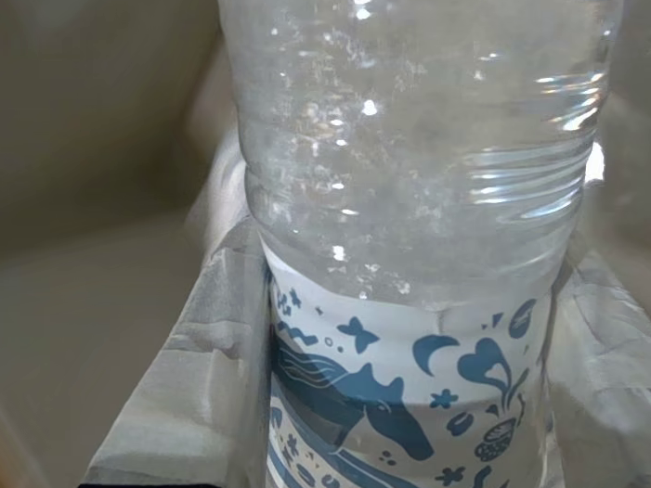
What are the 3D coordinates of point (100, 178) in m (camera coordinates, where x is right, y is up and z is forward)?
(-0.113, 0.033, 0.311)

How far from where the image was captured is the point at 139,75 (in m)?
0.27

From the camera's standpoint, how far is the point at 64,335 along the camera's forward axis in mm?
321

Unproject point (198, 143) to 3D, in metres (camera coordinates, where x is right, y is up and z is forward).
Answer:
(-0.069, 0.055, 0.337)

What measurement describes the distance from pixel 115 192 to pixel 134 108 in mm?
64

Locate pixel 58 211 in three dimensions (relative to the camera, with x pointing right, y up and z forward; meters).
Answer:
(-0.133, 0.016, 0.309)

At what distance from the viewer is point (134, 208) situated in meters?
0.35

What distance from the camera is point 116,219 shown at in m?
0.35

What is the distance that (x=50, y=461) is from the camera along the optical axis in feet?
0.94

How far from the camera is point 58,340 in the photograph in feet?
1.04

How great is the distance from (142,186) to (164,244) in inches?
1.87

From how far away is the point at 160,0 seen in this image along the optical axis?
24.1 centimetres

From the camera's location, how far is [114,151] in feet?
0.98

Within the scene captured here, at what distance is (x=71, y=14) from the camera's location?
215 mm

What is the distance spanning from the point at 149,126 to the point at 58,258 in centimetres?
9.6
